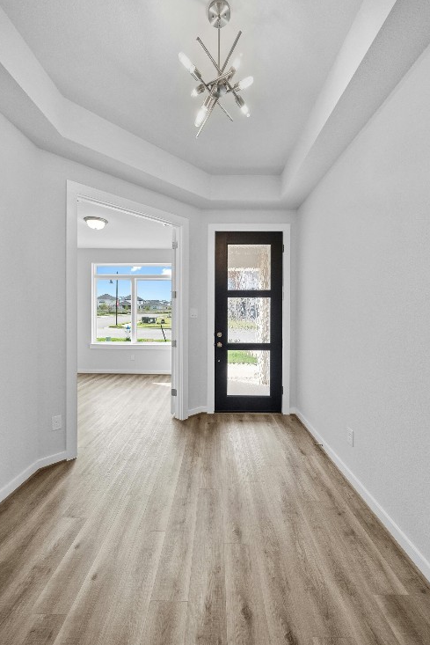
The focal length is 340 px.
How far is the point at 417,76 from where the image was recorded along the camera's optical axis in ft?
5.70

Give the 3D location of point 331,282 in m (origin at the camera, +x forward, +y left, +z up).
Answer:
(3.02, -1.04, 0.36)

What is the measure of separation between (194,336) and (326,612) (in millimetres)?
3047

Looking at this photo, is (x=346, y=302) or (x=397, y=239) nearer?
(x=397, y=239)

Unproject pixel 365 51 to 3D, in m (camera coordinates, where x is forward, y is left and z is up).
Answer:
(1.70, -0.76, 1.37)

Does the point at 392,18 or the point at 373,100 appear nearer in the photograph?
the point at 392,18

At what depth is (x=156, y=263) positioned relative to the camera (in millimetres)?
7370

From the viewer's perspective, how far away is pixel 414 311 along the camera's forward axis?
176 cm

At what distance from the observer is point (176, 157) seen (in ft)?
11.6

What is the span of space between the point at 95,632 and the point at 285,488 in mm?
1501

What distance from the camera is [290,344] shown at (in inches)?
169

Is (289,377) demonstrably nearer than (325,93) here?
No

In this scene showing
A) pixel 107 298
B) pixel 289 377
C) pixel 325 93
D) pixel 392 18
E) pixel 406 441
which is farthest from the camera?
pixel 107 298

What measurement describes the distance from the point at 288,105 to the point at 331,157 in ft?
1.86

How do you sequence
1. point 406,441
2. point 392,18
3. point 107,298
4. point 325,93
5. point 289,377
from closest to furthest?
point 392,18 → point 406,441 → point 325,93 → point 289,377 → point 107,298

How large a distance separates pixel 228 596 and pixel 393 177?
235 centimetres

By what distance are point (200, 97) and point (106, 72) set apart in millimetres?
699

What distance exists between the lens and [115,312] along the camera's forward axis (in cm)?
759

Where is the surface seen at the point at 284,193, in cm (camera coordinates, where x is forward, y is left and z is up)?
(379, -78, 146)

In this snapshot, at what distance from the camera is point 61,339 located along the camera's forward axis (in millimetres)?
2907

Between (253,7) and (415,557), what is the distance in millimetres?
2956

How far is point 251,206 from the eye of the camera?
415 cm

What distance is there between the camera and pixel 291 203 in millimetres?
4065
